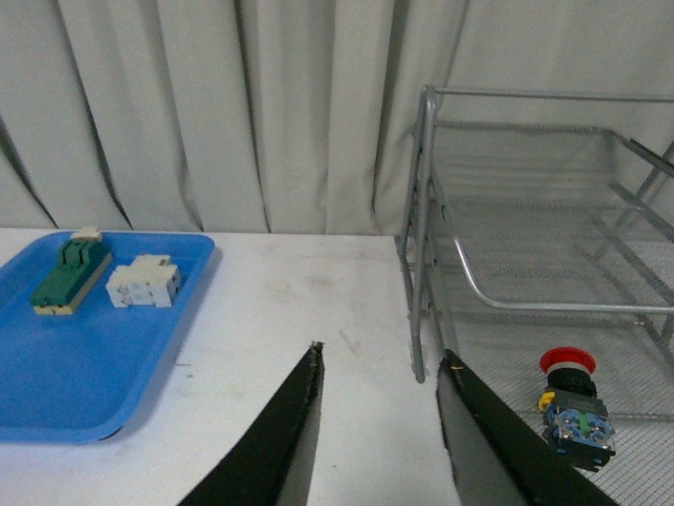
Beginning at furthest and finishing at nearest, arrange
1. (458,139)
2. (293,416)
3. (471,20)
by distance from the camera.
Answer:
(458,139), (471,20), (293,416)

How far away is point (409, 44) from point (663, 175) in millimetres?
325

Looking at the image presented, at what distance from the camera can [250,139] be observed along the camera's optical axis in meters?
0.552

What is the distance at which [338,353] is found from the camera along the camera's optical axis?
465 millimetres

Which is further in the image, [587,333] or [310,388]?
[587,333]

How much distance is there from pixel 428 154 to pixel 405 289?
20.6cm

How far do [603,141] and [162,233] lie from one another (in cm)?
62.4

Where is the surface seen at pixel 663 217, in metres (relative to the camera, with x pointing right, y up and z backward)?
(0.381, 0.048, -0.485)

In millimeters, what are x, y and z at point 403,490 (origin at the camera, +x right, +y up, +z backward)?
(55, -189, -341)

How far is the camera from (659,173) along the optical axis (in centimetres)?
47.2

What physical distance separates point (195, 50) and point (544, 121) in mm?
428

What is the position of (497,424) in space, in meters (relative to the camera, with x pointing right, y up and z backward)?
(0.028, -0.029, -0.073)

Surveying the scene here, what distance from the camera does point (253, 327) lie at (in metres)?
0.499

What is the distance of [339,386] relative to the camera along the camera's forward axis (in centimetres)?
42.8

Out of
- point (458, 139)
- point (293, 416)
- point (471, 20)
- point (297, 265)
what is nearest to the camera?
point (293, 416)

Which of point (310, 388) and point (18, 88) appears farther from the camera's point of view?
point (18, 88)

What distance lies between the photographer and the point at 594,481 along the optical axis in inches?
13.44

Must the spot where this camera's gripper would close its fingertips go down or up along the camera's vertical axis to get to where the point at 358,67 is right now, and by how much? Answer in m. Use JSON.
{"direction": "up", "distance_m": 0.243}

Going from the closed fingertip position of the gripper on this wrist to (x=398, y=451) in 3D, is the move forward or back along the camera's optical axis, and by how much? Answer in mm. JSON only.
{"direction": "forward", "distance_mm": 267}

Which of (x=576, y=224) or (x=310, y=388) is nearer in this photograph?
(x=310, y=388)

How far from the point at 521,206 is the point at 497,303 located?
0.328 m

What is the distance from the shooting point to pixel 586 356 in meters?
0.301

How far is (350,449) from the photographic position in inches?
14.54

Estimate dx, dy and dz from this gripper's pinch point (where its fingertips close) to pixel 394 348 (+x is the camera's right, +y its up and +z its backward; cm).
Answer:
(5.6, -7.9, -37.0)

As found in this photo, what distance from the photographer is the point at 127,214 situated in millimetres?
631

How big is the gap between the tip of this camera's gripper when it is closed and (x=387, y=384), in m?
0.348

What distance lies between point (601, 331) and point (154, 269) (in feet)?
1.805
